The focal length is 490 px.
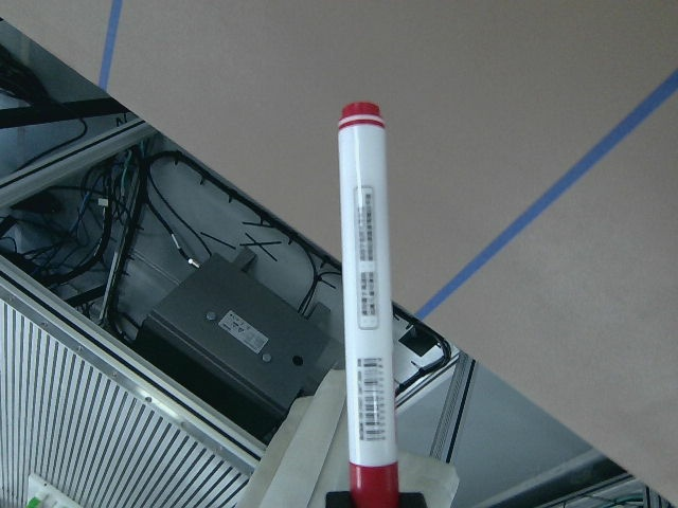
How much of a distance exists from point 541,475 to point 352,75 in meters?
1.924

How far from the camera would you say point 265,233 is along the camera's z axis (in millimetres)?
1548

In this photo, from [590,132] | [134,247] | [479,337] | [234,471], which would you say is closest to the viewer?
[590,132]

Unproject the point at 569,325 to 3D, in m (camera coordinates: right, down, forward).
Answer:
(0.209, 0.063, 0.446)

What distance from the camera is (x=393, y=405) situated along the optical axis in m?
0.141

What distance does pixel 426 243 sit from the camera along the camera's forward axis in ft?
1.496

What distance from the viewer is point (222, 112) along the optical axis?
458mm

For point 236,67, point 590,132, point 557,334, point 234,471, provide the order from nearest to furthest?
point 590,132, point 236,67, point 557,334, point 234,471

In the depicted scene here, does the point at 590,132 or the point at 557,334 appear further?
the point at 557,334

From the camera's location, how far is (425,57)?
0.365 metres

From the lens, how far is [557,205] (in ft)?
1.276

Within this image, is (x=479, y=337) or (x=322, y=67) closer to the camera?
(x=322, y=67)

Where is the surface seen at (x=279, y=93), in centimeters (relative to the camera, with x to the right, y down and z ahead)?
(-5.2, -14.1, 42.7)

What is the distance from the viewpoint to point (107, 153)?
131.6 cm

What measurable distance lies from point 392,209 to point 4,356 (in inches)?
40.08

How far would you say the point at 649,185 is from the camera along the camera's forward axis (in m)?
0.355

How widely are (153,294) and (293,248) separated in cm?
75.7

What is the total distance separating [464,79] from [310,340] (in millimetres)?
1206

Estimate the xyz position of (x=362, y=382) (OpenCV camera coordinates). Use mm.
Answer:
(7, 36, 138)

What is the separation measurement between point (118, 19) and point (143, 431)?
0.826 meters

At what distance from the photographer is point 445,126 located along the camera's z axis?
38.8 cm

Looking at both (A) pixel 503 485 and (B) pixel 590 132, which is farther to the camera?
(A) pixel 503 485
